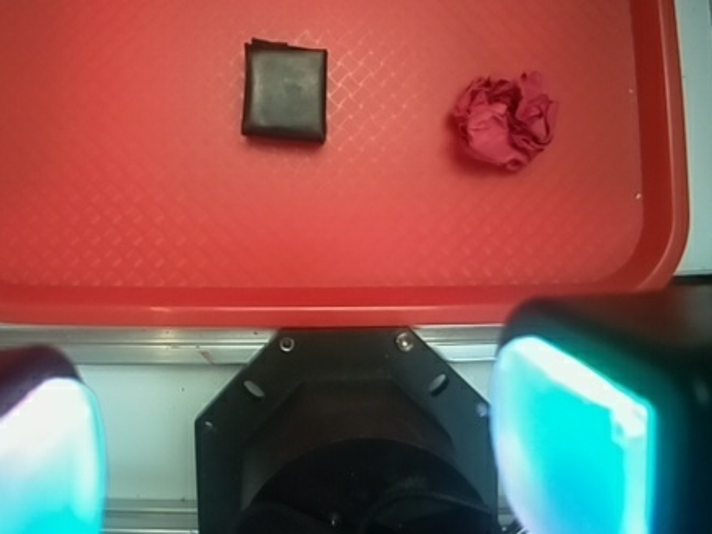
- the red paper - width (inches): 1.8
- distance from camera to the red paper (inches): 9.9
